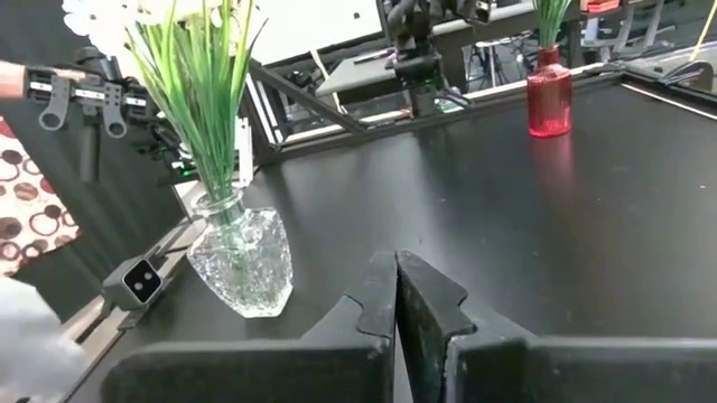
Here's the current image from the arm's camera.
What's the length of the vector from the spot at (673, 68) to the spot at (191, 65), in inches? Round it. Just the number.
27

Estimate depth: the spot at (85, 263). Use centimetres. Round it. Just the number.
210

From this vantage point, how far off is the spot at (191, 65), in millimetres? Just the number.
246

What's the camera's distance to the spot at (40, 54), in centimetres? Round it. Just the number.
176

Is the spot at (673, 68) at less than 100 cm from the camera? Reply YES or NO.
YES

